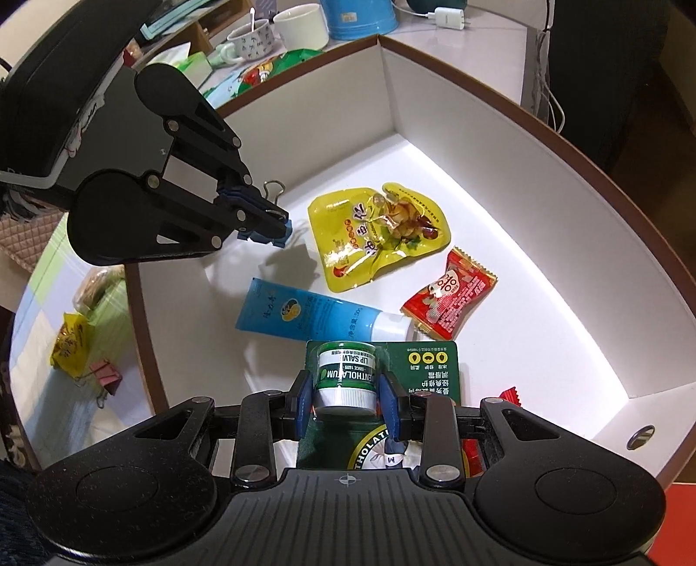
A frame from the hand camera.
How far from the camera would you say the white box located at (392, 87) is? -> approximately 0.250 m
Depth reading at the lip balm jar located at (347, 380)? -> approximately 0.134 m
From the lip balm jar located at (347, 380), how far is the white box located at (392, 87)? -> approximately 0.261 m
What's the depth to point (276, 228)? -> approximately 0.222 m
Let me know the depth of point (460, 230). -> approximately 0.251 m
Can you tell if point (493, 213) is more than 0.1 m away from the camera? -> yes
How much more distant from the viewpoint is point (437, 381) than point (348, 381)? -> approximately 0.024 m
